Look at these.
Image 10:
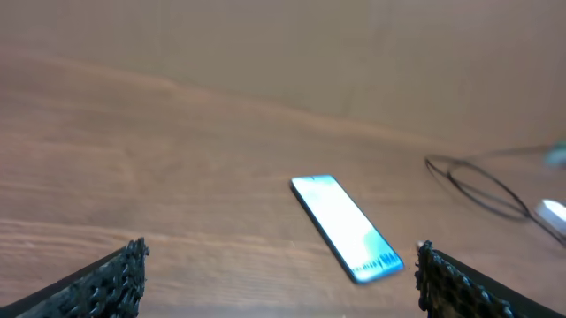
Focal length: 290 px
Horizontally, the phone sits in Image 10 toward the right.
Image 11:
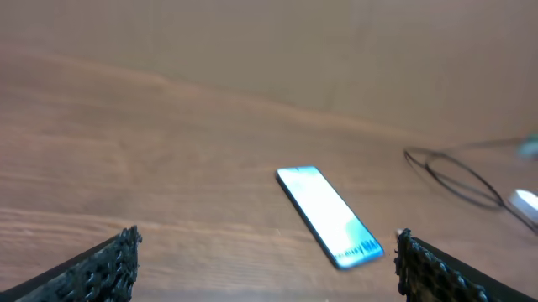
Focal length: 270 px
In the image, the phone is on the right.
